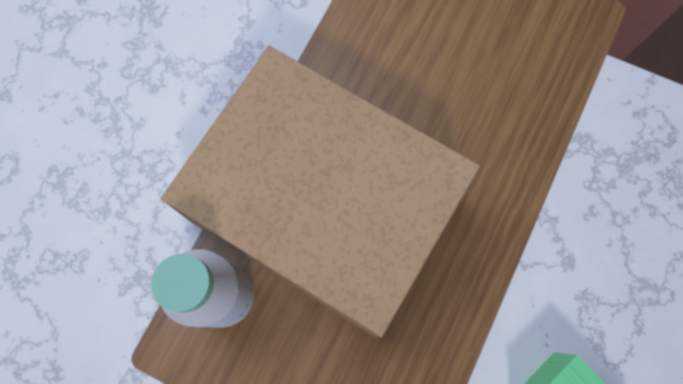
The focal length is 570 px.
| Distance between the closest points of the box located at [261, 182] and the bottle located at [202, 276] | 10 mm |
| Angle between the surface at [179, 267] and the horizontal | 0° |
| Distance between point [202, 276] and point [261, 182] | 79 mm |
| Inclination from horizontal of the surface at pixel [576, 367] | 0° |
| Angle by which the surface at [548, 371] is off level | 90° |
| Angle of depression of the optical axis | 76° |
